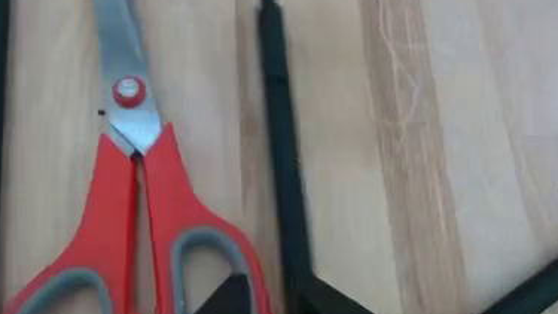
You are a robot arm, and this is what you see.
### If this photo were printed on thin paper and viewed from the front, which side would the red-handled scissors near column 93, row 264 be on, left or right?
1. left 2. right
1

### If a curtain were drawn across the photo starting from the left edge, would the red-handled scissors near column 93, row 264 be hidden before the centre is?
1. yes 2. no
1

